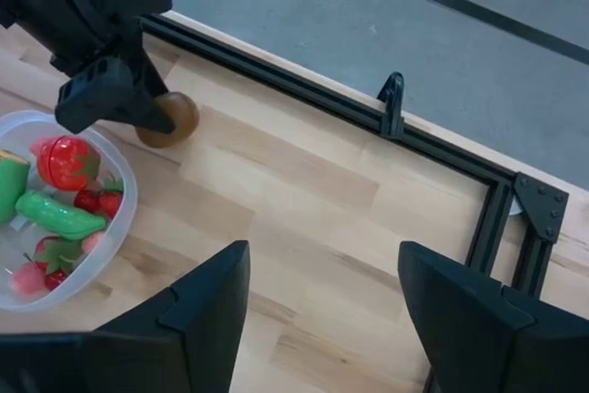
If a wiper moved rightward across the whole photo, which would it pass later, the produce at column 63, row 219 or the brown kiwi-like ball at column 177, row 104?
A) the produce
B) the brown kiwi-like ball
B

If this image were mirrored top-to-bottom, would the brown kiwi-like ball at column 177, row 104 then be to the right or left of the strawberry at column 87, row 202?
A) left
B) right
B

